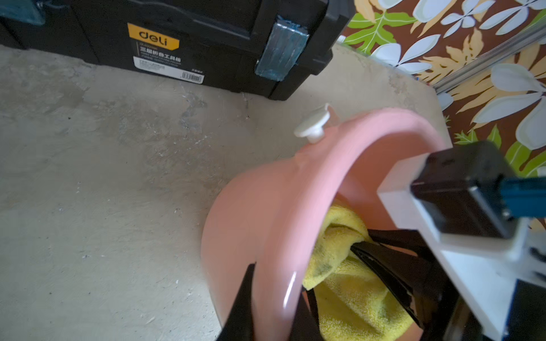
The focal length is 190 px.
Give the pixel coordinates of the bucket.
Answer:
(266,212)

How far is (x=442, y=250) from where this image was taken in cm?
9.6

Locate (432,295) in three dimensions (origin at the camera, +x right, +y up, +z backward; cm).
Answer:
(10.2, -7.6, -12.0)

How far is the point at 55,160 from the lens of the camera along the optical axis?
0.21 metres

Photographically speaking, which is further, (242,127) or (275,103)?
(275,103)

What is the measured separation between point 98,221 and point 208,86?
0.737ft

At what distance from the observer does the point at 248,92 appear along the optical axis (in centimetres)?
33.0

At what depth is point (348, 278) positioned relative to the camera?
203 mm

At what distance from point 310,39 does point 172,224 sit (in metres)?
0.27

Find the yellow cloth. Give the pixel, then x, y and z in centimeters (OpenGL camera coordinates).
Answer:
[349, 283], at (8.2, -11.4, -20.0)

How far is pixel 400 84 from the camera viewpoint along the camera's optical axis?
576mm

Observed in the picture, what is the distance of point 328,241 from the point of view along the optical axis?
0.18 metres

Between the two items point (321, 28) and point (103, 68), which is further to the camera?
point (103, 68)

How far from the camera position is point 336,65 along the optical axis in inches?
18.46

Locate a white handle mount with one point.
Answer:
(312,124)

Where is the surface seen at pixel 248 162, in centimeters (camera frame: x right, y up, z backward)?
(-3.6, 0.8, -30.3)

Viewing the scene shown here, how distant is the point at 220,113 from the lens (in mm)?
306

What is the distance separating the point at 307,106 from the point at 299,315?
370mm

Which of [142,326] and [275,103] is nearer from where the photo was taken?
[142,326]

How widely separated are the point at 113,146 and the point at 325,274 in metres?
0.28
